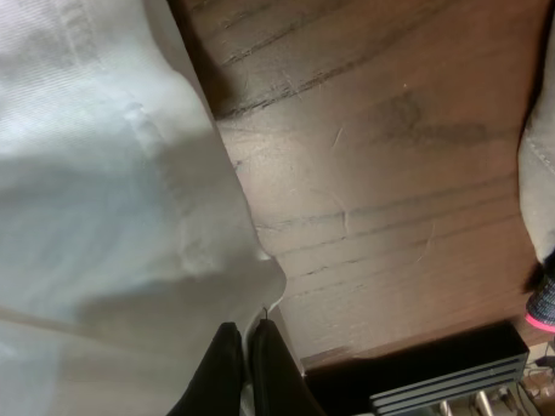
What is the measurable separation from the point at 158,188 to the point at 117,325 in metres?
0.080

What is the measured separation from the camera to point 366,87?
11.6 centimetres

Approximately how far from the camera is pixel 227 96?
110mm

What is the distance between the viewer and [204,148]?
12.0 cm

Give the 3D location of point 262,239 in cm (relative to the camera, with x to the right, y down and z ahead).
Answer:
(-0.6, 1.3, 15.7)

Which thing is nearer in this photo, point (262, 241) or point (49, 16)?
point (49, 16)

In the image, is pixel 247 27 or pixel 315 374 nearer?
pixel 247 27

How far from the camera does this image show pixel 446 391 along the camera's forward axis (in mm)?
274

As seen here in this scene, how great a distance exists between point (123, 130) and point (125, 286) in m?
0.074

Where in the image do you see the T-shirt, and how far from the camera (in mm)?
[22,149], 110 mm

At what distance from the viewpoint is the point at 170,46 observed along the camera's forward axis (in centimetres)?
9.6

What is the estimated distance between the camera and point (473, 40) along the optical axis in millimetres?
112

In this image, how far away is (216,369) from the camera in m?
0.068

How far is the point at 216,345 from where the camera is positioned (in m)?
0.078

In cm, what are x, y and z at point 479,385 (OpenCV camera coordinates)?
(13.6, 12.0, 27.5)

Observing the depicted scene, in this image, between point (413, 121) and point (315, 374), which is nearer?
point (413, 121)

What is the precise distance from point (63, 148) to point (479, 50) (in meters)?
0.123

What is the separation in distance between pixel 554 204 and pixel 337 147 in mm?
98
